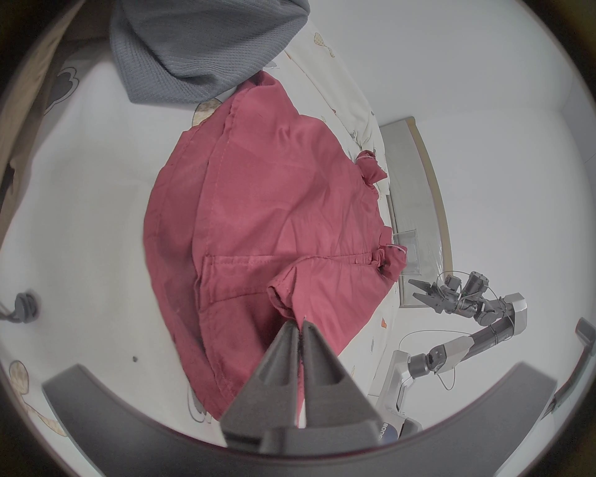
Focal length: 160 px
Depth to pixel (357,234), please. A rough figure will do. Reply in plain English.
31 cm, roughly.
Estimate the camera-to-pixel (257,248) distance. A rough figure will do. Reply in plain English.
Around 11 cm.
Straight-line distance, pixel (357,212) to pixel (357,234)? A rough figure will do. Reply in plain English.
Around 6 cm.
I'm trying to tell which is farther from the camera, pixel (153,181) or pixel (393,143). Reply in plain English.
It's pixel (393,143).
